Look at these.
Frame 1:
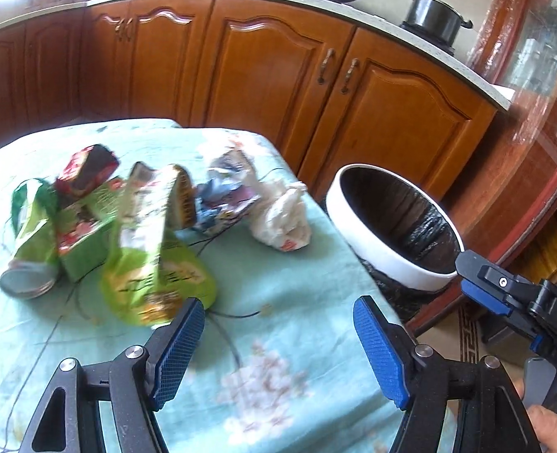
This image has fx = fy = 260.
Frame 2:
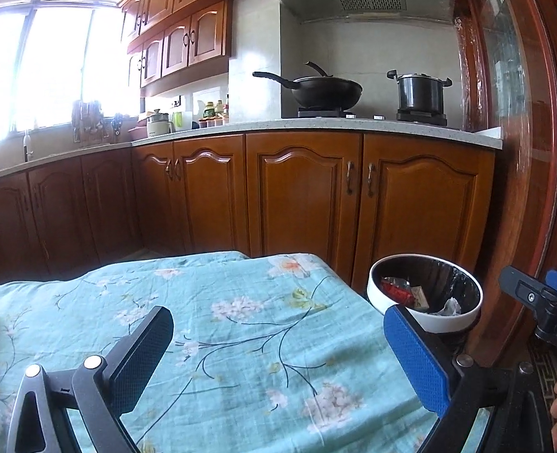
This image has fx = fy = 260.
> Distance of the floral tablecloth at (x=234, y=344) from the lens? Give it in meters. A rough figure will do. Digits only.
0.29
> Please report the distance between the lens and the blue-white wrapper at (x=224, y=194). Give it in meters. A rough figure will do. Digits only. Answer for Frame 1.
0.19
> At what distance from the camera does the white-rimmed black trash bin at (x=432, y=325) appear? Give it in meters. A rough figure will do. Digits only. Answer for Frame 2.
0.27
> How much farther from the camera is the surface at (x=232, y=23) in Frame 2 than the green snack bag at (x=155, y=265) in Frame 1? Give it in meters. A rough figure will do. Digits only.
1.00
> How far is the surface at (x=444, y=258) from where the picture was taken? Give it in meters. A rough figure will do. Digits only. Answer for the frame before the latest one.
0.31
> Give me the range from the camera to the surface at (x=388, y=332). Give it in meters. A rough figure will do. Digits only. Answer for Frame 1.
0.08
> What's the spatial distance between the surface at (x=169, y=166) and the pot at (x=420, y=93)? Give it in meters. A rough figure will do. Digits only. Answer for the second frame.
1.22
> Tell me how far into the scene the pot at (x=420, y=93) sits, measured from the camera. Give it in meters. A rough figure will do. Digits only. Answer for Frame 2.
0.80
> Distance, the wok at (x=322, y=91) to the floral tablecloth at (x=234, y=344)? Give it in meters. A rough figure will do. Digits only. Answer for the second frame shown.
0.98
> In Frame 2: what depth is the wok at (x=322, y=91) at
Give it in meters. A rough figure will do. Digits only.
0.94
